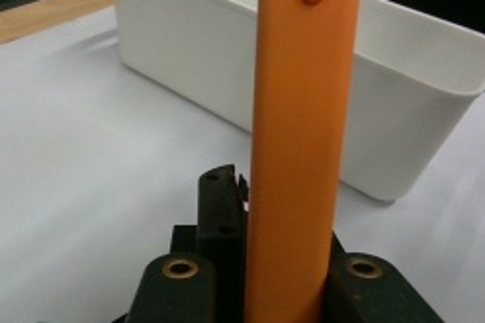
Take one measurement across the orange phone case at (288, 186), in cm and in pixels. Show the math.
Real size ≈ 1.3 cm
Edges: (253, 185), (335, 189)
Apparent size = sqrt((335 - 253)^2 + (189 - 185)^2) = 82 px
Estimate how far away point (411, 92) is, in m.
0.235
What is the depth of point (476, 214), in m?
0.298
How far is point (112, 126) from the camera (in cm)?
32.0
